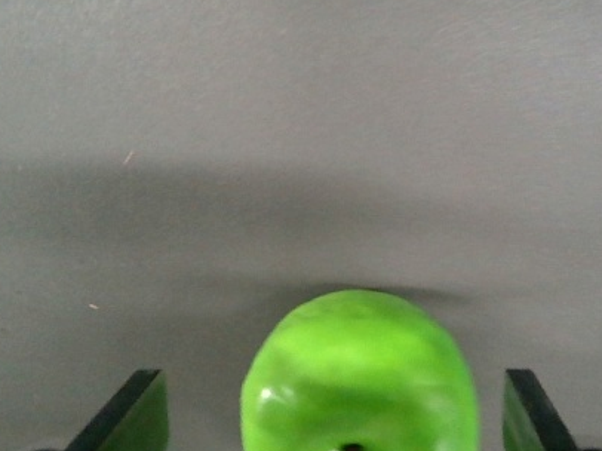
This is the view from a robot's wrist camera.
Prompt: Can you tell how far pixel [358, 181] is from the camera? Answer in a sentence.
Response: The distance from the camera to pixel [358, 181] comes out to 8.7 inches.

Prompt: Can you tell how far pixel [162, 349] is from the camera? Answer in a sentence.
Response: The distance from the camera to pixel [162, 349] comes out to 9.7 inches.

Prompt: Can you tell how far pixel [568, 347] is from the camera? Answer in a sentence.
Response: The distance from the camera to pixel [568, 347] comes out to 8.9 inches.

